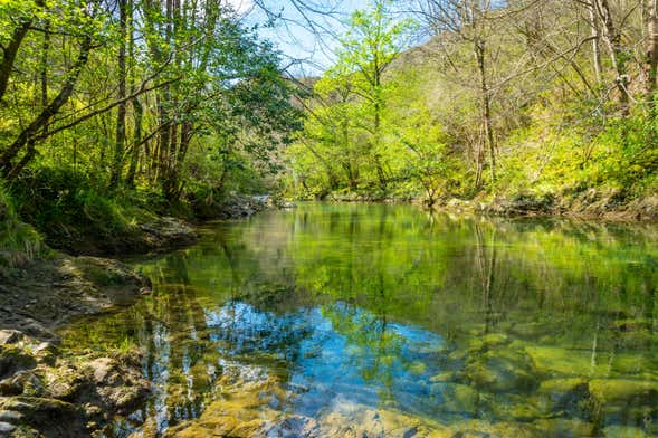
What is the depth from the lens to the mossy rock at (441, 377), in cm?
394.8
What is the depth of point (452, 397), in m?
3.58
